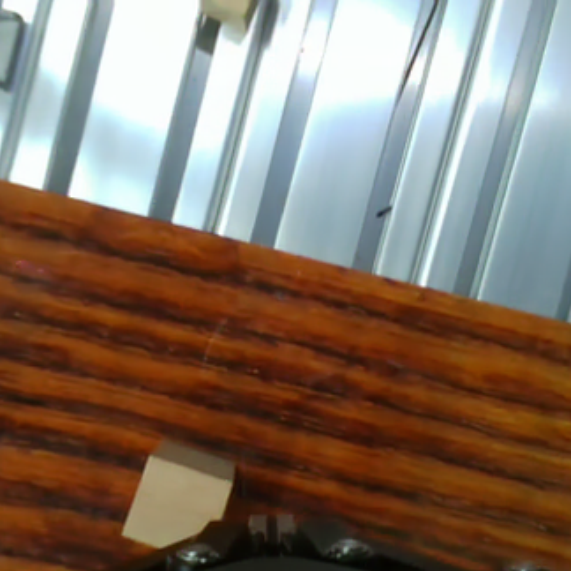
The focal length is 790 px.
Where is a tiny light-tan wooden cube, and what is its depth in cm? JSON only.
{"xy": [182, 496], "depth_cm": 27.3}
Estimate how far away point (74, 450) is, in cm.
30.3
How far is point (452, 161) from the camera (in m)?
0.304
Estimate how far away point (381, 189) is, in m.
0.304
